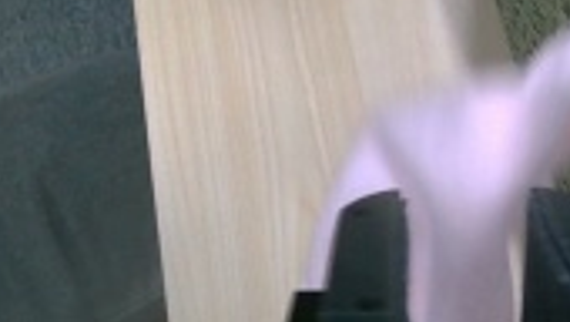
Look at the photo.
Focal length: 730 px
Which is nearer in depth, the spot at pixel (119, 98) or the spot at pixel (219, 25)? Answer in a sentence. Between the spot at pixel (219, 25) and the spot at pixel (119, 98), the nearer to the camera turns out to be the spot at pixel (219, 25).
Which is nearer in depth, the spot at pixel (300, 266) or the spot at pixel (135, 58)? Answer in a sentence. Between the spot at pixel (135, 58) and the spot at pixel (300, 266), the nearer to the camera turns out to be the spot at pixel (300, 266).
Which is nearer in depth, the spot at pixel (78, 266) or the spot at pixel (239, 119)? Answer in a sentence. Between the spot at pixel (239, 119) and the spot at pixel (78, 266), the nearer to the camera turns out to be the spot at pixel (239, 119).
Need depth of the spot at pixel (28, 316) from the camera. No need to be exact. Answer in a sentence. The range from the camera to the spot at pixel (28, 316) is 453 mm.
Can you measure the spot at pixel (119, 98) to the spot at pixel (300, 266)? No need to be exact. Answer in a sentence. A string stretched from the spot at pixel (119, 98) to the spot at pixel (300, 266) would measure 208 mm.
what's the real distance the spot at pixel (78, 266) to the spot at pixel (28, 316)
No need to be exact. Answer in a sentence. Taking depth into account, the spot at pixel (78, 266) and the spot at pixel (28, 316) are 40 mm apart.
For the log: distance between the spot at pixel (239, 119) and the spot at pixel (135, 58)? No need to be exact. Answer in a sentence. Measured point to point, the spot at pixel (239, 119) and the spot at pixel (135, 58) are 169 mm apart.
